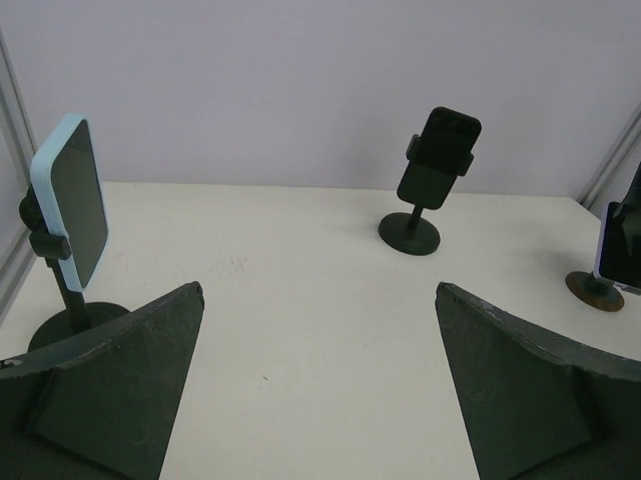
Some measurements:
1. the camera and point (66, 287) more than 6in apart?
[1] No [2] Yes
2
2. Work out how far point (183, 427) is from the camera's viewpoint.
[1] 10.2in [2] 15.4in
2
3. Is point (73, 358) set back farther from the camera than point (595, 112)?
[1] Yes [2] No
2
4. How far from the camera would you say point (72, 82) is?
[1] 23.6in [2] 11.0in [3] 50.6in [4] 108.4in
1
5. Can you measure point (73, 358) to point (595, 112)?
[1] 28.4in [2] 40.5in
2
